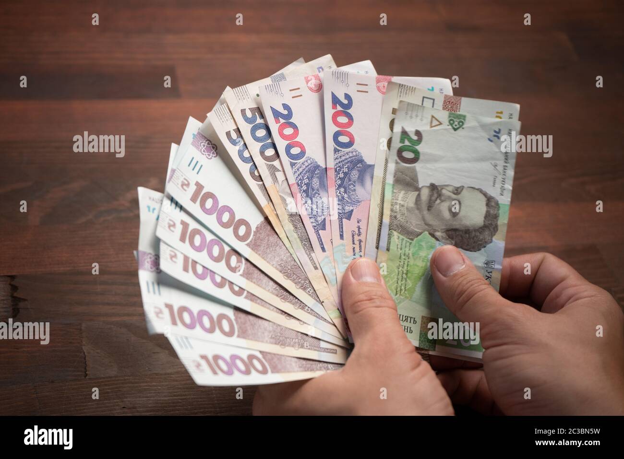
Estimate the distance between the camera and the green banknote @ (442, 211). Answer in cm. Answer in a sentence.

Its depth is about 44.3 centimetres.

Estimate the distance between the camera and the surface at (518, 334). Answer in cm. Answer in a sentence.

Its depth is about 40.4 centimetres.

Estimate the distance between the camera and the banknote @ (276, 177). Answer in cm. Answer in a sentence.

Its depth is about 44.0 centimetres.

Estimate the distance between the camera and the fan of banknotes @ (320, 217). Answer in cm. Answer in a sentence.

Its depth is about 43.9 centimetres.

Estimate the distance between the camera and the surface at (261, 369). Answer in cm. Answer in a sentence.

Its depth is about 38.9 centimetres.

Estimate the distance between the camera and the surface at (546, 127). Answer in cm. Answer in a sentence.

Its depth is about 56.9 centimetres.

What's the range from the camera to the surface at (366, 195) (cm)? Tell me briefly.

Roughly 44.7 centimetres from the viewpoint.

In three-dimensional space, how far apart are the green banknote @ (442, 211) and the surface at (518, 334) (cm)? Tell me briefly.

Best guess: 8.0 centimetres.

